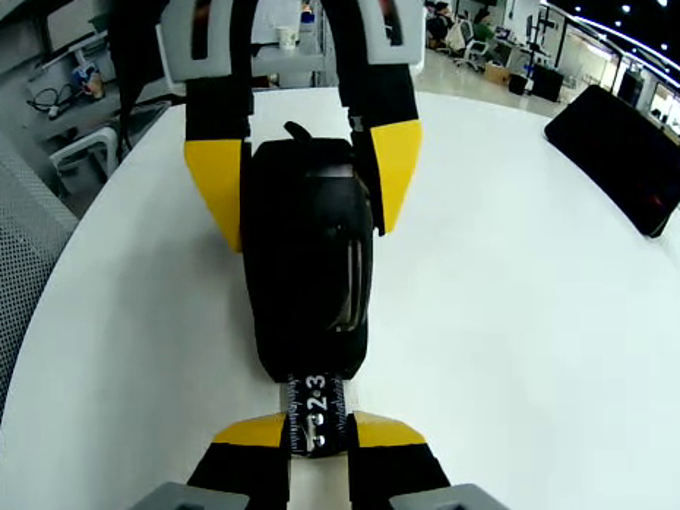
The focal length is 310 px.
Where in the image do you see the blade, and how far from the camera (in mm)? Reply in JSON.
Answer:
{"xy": [312, 404], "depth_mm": 115}

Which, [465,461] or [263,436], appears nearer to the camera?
[263,436]

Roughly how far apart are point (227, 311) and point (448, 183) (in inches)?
7.88

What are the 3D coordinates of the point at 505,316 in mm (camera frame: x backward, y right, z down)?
(-160, 97, 34)

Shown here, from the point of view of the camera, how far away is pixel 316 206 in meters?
0.092

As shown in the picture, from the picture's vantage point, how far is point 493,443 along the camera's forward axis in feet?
0.367

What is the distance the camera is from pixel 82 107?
0.740m

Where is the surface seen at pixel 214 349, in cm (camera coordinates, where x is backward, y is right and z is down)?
(-13.9, -6.1, 4.7)

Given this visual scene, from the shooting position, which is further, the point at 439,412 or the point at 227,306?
the point at 227,306

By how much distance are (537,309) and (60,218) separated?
37.7cm

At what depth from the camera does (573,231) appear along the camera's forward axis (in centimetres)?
22.2

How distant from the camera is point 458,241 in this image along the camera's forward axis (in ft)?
0.657

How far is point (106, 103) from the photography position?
74.9 centimetres

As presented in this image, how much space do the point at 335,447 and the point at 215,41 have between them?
154 millimetres

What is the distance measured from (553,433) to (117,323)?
24.7 centimetres

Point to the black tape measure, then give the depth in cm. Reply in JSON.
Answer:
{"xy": [306, 255], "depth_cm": 9.4}

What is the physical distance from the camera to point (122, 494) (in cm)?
8.0

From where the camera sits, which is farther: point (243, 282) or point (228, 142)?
point (243, 282)

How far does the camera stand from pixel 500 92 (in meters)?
3.134
